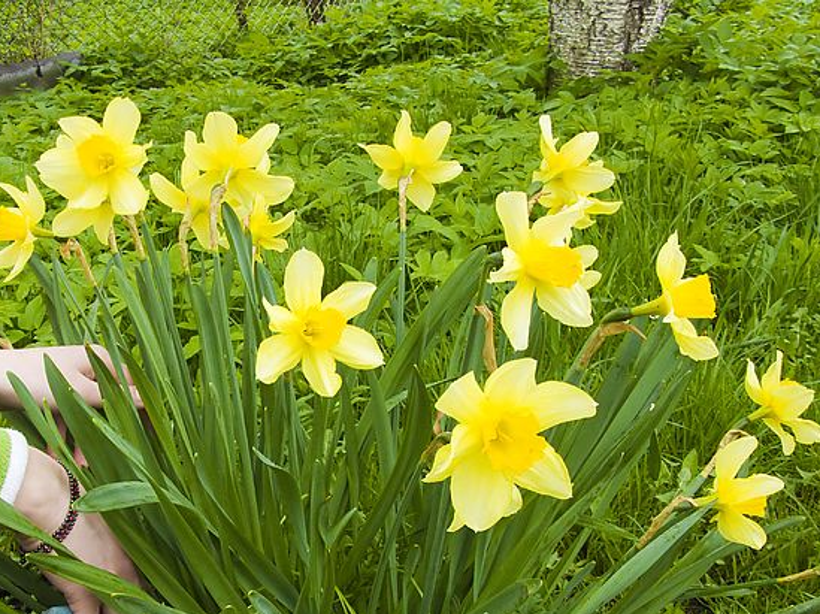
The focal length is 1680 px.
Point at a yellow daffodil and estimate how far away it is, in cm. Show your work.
Position in the image: (504, 442)
Edges: (453, 531), (535, 362)
Size in pixels = √((535 - 453)² + (531 - 362)²) = 188 px
Actual size ≈ 10.7 cm
Distance from the camera = focal length · actual size / size in pixels = 1680 · 10.7 / 188 = 95.6 cm
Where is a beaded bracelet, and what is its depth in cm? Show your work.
Position in the image: (67, 519)
Edges: (48, 553), (78, 483)
Size in pixels = √((78 - 48)² + (553 - 483)²) = 76 px
Actual size ≈ 5.2 cm
Distance from the camera = focal length · actual size / size in pixels = 1680 · 5.2 / 76 = 114.9 cm
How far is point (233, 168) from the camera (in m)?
1.185
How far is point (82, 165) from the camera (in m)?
1.124
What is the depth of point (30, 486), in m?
1.107
